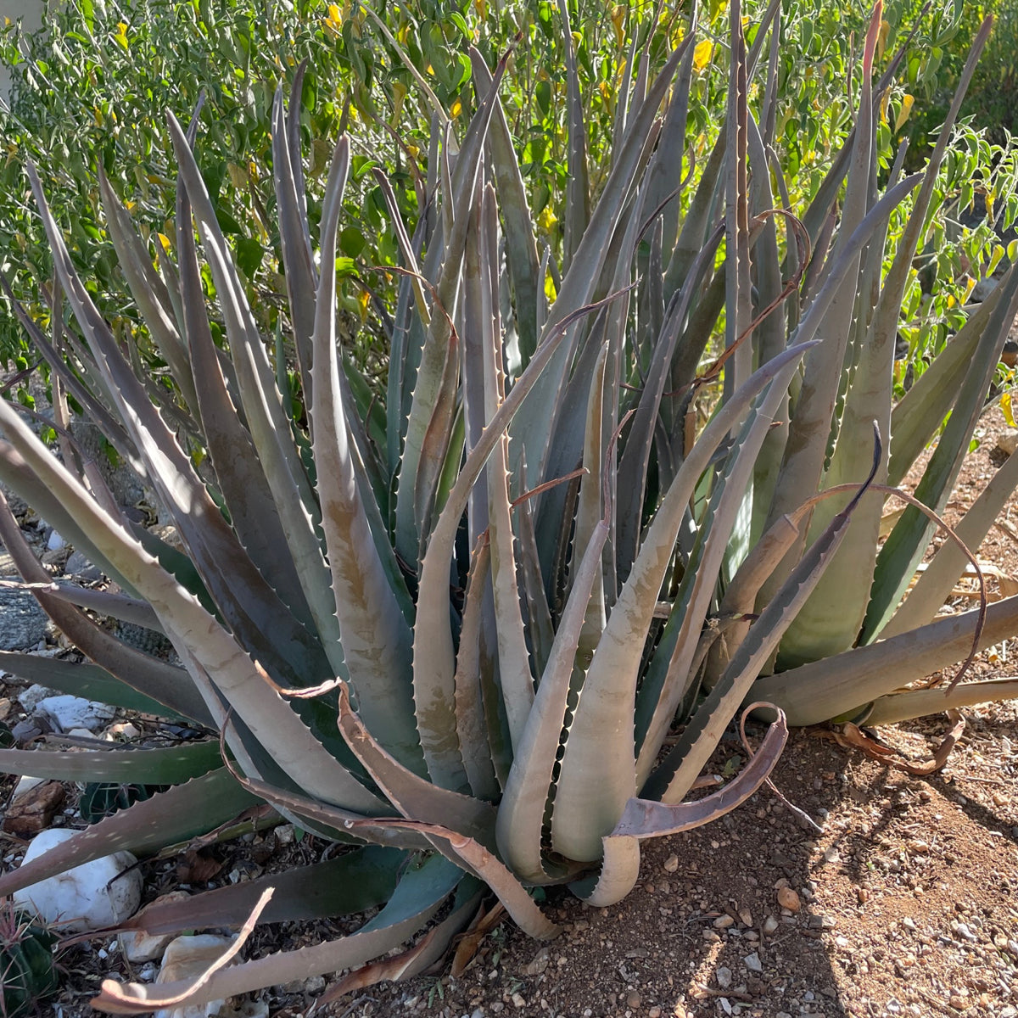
Query: Am I right that the white rock located at (81, 889) is wider than 0.3 ft? (Y/N)
Result: Y
Query: Estimate depth: the white rock located at (81, 889).
Result: 4 ft
